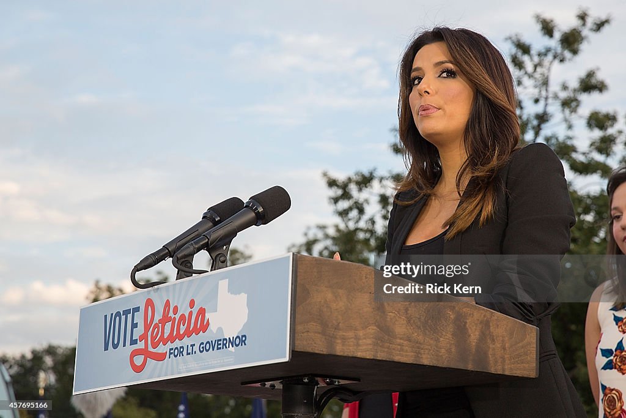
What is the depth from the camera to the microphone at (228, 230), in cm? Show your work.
Edge pixels: (181, 271), (288, 194)
Physical span across the line of sight ≈ 22.9 cm
Span in pixels = √((288 − 181)² + (271 − 194)²) = 132 px
Focal length ≈ 2440 px
Distance from the camera = focal length × physical span / span in pixels = 2440 × 22.9 / 132 = 423.3 cm
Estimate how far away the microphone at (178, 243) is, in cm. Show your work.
Edge pixels: (134, 287), (236, 196)
Physical span across the line of sight ≈ 23.6 cm
Span in pixels = √((236 − 134)² + (287 − 196)²) = 137 px
Distance from the camera = focal length × physical span / span in pixels = 2440 × 23.6 / 137 = 420.3 cm
